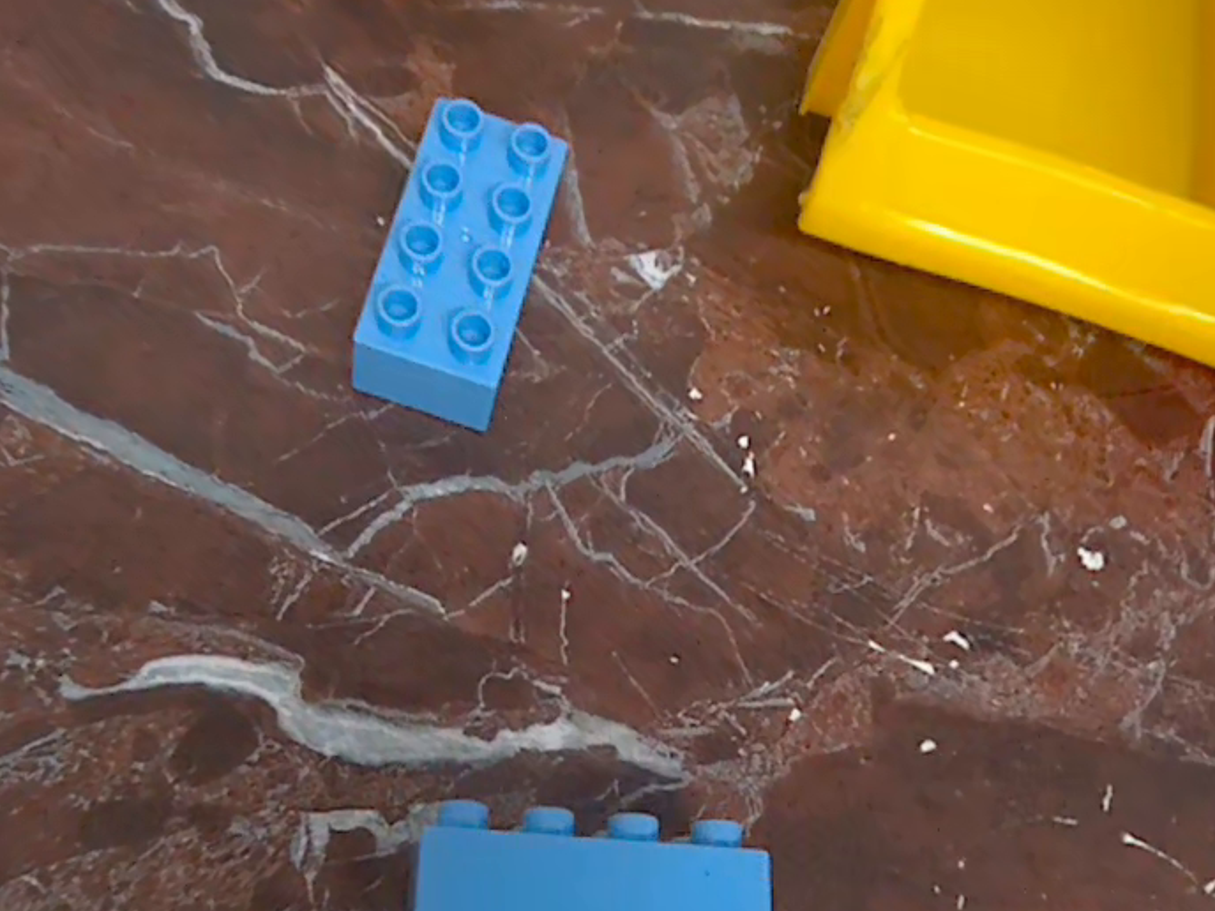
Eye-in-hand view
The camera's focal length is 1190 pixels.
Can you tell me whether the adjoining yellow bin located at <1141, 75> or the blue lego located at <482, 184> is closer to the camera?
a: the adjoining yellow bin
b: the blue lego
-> b
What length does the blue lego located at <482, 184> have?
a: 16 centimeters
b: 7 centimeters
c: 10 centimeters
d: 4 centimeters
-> b
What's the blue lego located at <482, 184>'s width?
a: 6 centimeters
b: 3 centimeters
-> b
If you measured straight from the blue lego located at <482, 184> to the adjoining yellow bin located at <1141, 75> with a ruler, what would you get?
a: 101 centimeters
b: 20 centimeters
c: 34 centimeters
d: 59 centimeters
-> b
